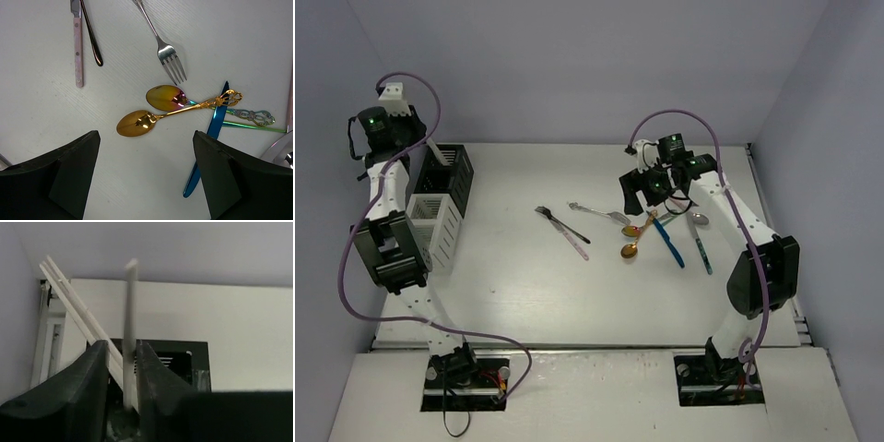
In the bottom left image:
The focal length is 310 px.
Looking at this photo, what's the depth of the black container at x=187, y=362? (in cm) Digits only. 27
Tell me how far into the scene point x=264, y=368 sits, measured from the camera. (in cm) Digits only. 41
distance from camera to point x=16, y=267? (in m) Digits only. 0.35
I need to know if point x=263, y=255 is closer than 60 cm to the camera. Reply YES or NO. YES.
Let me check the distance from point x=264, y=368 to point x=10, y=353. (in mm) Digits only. 316
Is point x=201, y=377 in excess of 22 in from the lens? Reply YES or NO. NO.
